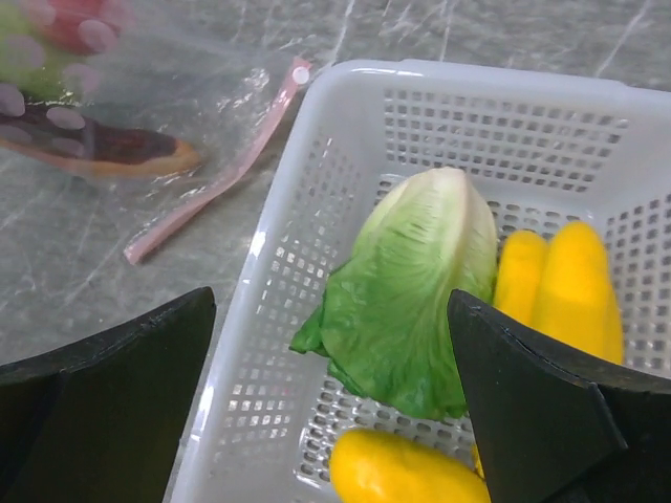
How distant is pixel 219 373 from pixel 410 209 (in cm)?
15.4

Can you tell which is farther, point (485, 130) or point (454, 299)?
point (485, 130)

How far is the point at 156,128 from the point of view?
0.448 m

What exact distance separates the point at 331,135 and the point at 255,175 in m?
0.127

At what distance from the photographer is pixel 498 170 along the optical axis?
318mm

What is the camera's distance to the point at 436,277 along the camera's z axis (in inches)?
8.72

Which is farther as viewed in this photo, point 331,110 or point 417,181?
point 331,110

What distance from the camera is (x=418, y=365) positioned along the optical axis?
0.217 metres

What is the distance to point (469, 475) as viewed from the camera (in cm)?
26.2

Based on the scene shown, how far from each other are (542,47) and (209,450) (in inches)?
17.14

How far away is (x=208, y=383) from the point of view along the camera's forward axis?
254 millimetres

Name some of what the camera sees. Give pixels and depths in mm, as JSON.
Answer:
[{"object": "lettuce", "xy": [408, 283], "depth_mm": 223}]

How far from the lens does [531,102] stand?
0.262m

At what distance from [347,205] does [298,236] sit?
0.226 ft

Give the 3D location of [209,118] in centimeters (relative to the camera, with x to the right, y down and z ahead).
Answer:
(-14.3, -13.9, 43.7)

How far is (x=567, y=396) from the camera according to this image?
0.070 metres

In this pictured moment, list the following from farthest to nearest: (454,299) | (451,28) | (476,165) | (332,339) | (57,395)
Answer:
1. (451,28)
2. (476,165)
3. (332,339)
4. (454,299)
5. (57,395)

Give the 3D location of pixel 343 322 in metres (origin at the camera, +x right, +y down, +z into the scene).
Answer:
(0.000, 0.039, 0.219)
